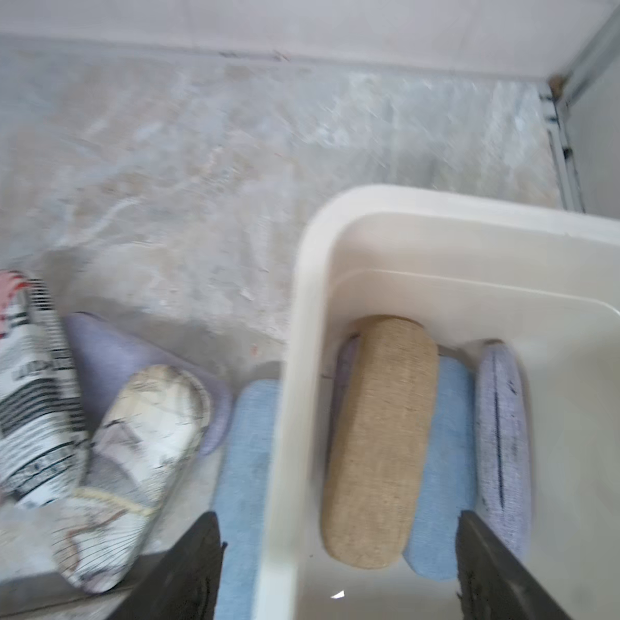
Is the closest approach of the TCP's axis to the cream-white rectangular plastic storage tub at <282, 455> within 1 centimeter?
Nope.
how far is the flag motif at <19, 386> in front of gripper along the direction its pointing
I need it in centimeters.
Approximately 12.3 centimeters.
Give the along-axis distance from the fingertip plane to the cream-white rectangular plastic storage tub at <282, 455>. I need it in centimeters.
Approximately 3.3 centimeters.
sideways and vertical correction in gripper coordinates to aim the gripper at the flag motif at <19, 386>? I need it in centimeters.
Left: 20.6 centimeters / down: 4.4 centimeters.
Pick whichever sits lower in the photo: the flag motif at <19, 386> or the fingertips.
The fingertips.
